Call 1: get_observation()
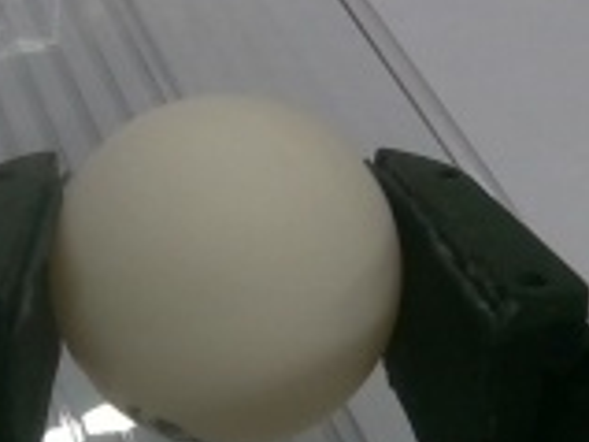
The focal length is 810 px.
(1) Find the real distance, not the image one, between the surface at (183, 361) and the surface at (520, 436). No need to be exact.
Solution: 3 cm
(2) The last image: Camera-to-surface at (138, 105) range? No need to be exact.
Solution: 20 cm
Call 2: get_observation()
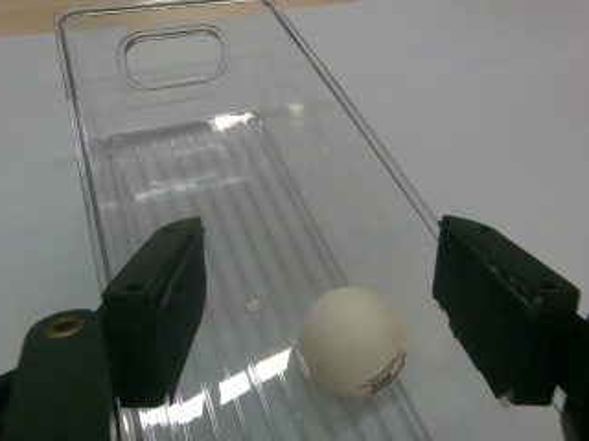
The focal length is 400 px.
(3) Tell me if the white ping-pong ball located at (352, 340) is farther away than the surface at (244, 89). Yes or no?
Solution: No
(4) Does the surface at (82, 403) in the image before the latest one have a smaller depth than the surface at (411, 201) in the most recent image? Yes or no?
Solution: Yes
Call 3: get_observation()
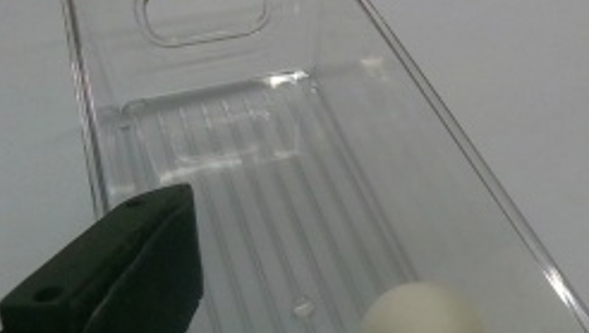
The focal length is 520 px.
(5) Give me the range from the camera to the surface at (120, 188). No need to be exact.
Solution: 23 cm
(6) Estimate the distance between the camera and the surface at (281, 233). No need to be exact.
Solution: 21 cm
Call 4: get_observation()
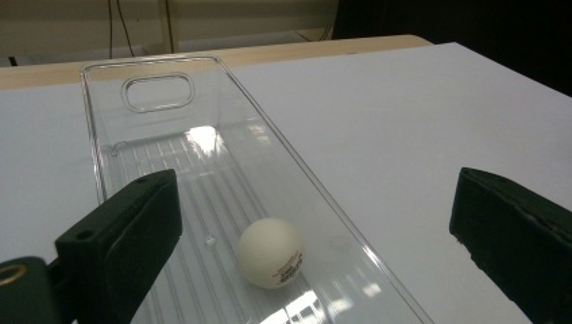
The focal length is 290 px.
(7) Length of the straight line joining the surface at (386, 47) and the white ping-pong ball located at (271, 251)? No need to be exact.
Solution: 55 cm
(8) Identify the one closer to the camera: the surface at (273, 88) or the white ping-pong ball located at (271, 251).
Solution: The white ping-pong ball located at (271, 251)
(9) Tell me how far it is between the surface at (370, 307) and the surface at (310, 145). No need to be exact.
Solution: 16 cm
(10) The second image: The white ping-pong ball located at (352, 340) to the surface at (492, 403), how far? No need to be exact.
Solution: 8 cm
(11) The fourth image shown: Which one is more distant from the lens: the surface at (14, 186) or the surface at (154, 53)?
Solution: The surface at (154, 53)
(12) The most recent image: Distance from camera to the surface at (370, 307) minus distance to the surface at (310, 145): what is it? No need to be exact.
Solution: -11 cm
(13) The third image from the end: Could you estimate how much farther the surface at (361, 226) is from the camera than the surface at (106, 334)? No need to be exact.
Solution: 15 cm
